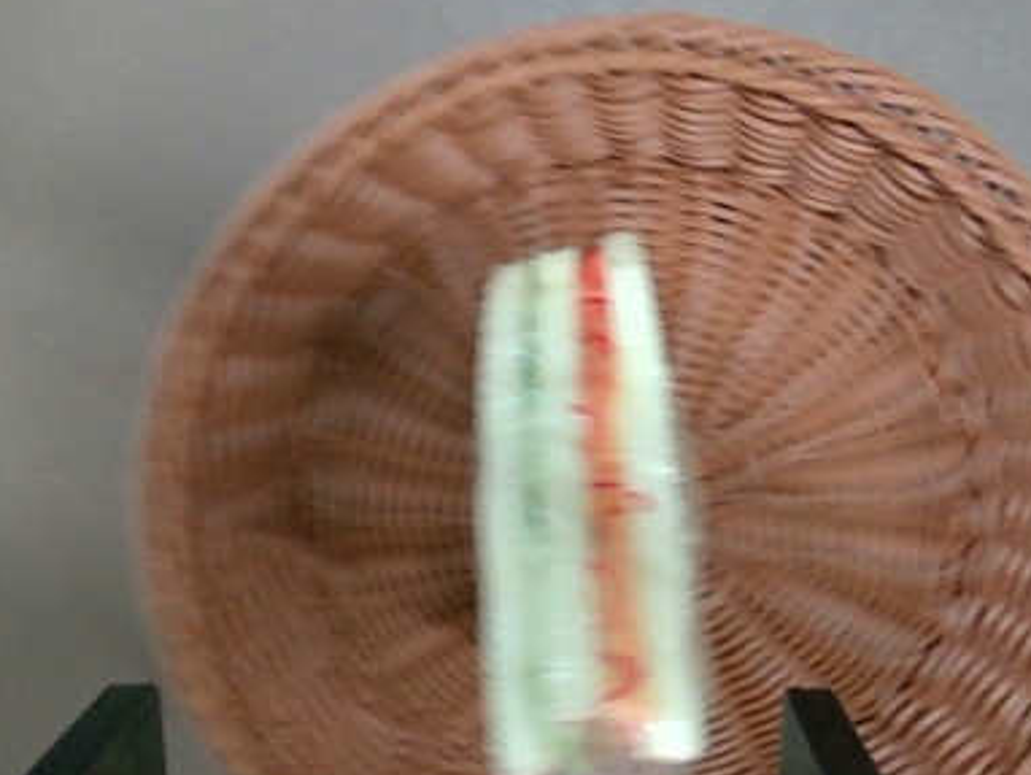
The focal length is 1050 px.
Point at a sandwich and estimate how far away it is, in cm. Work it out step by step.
Pixel: (595, 517)
Edge pixels: (475, 541), (694, 529)
Size in the image = √((694 − 475)² + (541 − 529)²) = 219 px
Real size ≈ 5.5 cm
Depth = focal length × real size ÷ size in the image = 1050 × 5.5 ÷ 219 = 26.4 cm
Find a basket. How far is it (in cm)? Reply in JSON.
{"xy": [956, 517], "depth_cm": 33.4}
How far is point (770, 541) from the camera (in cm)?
34.0
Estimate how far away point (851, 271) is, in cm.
32.6
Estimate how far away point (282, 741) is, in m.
0.331
